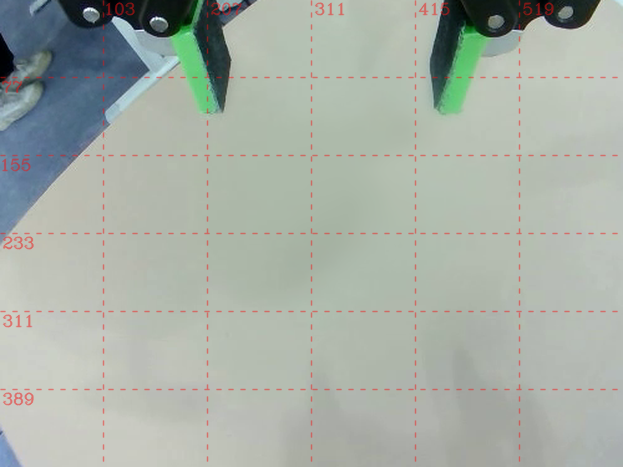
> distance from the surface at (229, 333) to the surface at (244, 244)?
approximately 55 mm
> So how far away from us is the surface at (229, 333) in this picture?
approximately 264 mm
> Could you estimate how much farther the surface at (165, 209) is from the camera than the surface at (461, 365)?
approximately 57 mm
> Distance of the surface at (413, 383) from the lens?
approximately 238 mm
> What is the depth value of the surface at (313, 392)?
approximately 247 mm
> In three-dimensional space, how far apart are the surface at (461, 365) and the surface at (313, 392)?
approximately 85 mm
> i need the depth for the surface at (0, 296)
approximately 303 mm
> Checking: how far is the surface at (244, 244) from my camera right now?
approximately 275 mm
